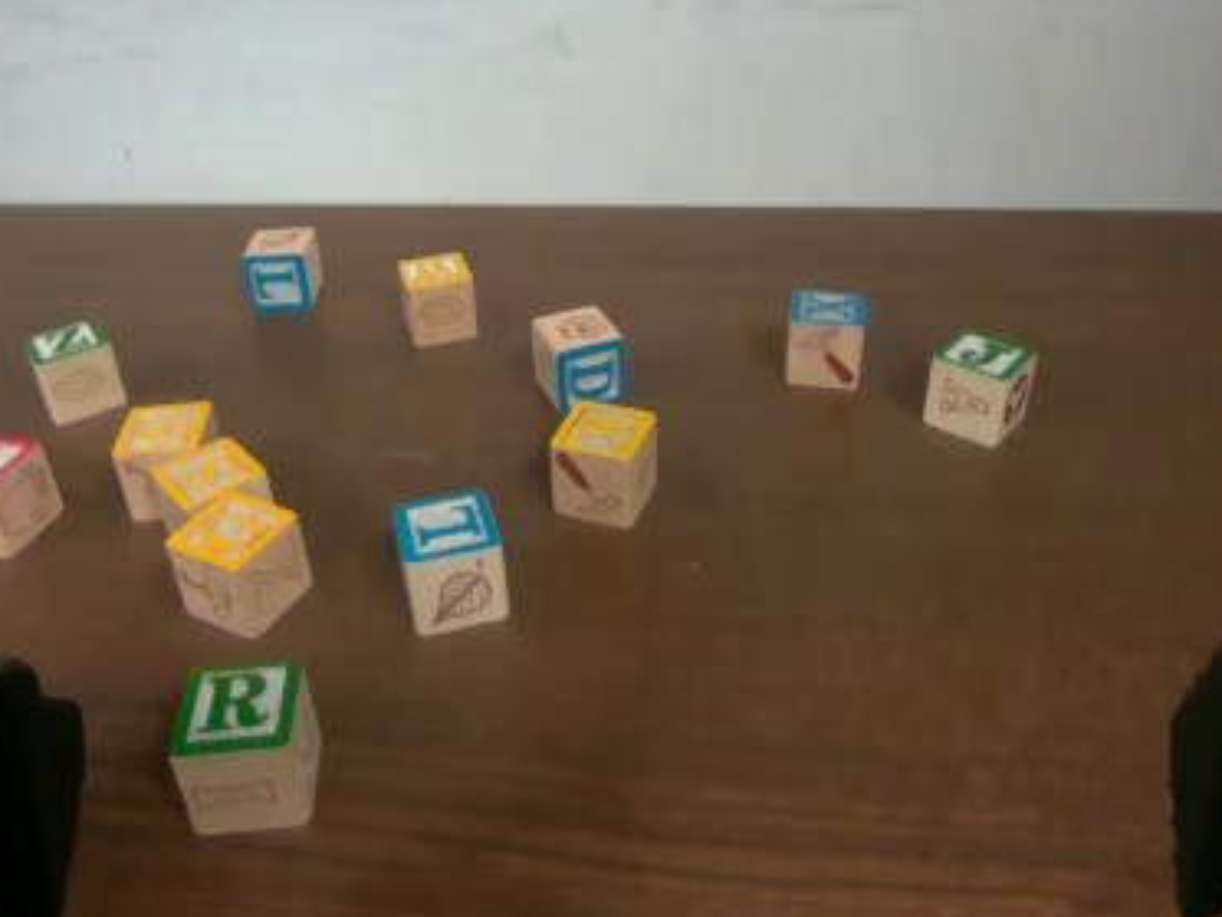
Which way, right or left in the image, would the block @ (248, 718) be shoved if the cube @ (445, 524) were pushed straight into it? left
If this photo were flipped top-to-bottom, would the block @ (248, 718) be to the left or right of the cube @ (445, 524)? left
